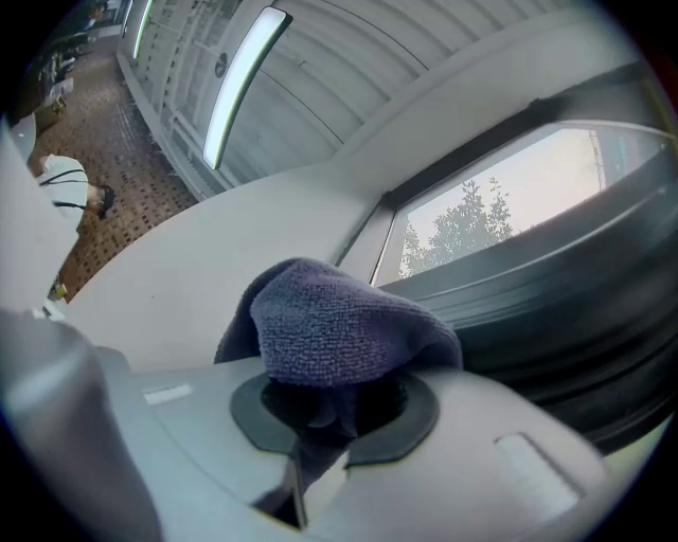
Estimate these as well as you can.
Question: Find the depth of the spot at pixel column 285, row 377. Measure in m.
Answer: 0.048 m

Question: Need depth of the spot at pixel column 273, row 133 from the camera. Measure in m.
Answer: 1.067 m

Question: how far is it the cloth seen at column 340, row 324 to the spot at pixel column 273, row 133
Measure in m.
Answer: 1.626 m

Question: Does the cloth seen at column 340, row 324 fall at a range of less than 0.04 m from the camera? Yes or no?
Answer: No

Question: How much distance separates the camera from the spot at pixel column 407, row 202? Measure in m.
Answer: 0.757 m

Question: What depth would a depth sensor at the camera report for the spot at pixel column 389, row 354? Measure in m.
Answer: 0.062 m

